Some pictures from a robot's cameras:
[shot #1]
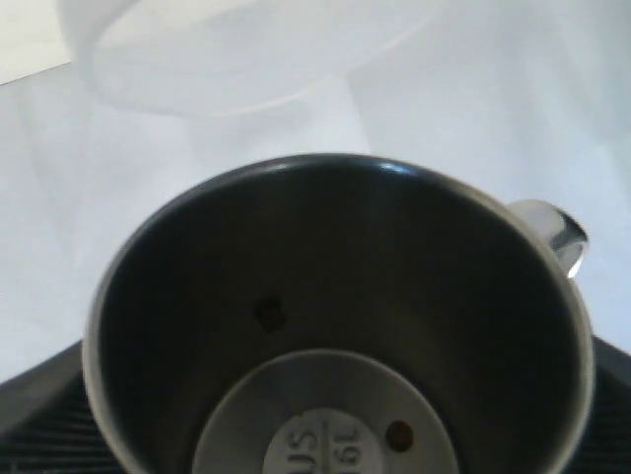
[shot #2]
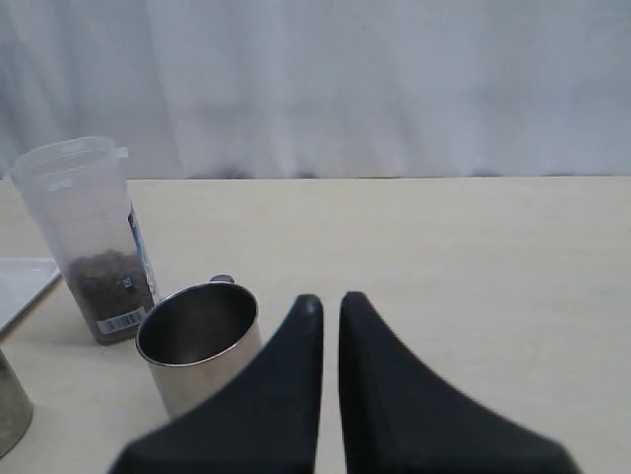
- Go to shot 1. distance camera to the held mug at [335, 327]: 5.6 inches
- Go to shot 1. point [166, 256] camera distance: 4.2 inches
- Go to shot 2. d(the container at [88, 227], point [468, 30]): 18.2 inches
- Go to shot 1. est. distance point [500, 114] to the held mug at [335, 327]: 14.1 inches
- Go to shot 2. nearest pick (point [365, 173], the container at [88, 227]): the container at [88, 227]
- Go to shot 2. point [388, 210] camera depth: 24.0 inches
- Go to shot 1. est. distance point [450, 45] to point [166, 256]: 15.8 inches
